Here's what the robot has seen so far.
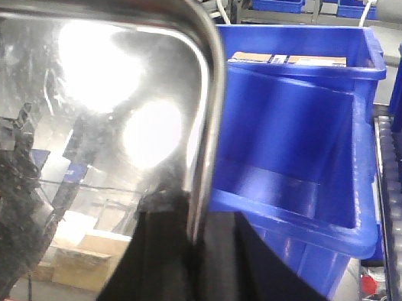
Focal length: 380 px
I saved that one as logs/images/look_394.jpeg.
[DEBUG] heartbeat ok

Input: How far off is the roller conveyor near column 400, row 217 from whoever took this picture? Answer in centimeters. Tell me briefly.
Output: The depth is 57.1 cm.
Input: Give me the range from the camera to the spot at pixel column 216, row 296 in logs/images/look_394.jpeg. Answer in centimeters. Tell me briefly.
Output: I'd say 9.0 cm.
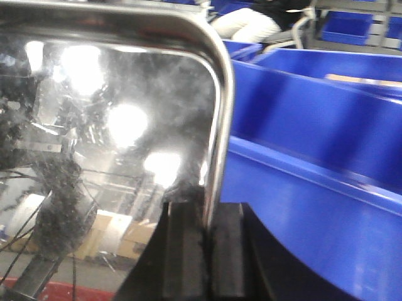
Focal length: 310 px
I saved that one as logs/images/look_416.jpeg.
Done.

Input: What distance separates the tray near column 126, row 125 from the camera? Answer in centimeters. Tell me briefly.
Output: 17.8 cm, roughly.
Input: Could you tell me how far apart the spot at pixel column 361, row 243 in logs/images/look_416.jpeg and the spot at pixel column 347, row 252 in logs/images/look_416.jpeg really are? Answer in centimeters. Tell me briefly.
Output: Straight line: 2.0 cm.
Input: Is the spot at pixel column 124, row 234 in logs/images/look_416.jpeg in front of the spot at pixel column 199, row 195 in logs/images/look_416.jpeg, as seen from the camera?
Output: no
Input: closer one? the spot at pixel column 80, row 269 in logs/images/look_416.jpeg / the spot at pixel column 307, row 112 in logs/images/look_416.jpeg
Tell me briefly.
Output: Should be the spot at pixel column 80, row 269 in logs/images/look_416.jpeg.
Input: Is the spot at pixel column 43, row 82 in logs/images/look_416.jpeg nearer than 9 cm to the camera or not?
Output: no
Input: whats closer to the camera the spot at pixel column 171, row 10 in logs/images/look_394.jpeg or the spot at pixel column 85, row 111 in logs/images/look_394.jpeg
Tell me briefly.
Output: The spot at pixel column 171, row 10 in logs/images/look_394.jpeg is the nearer one.
